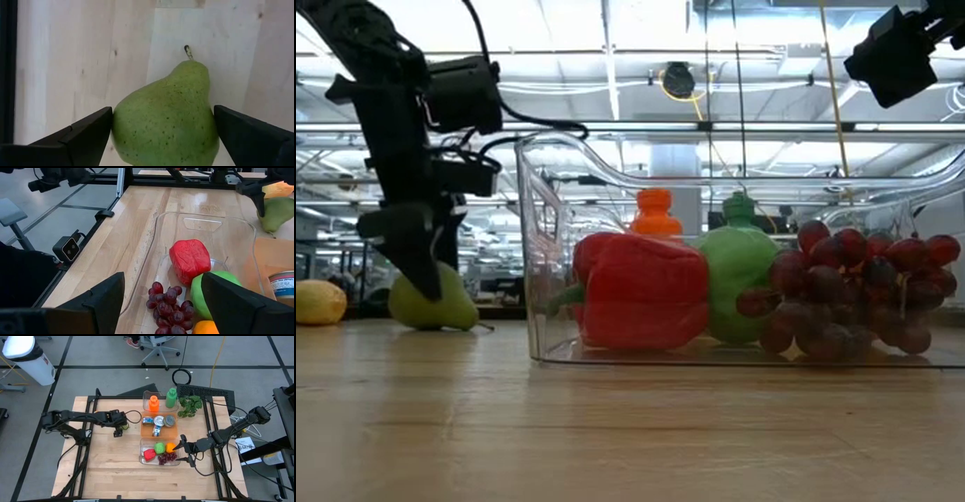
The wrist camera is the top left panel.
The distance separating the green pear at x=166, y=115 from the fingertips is 2.4 cm.
